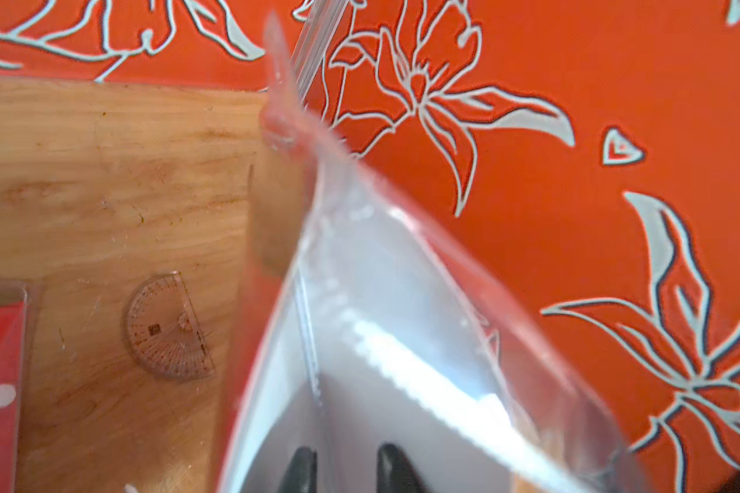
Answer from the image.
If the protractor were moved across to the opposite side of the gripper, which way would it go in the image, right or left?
Right
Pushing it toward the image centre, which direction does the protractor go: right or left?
Right
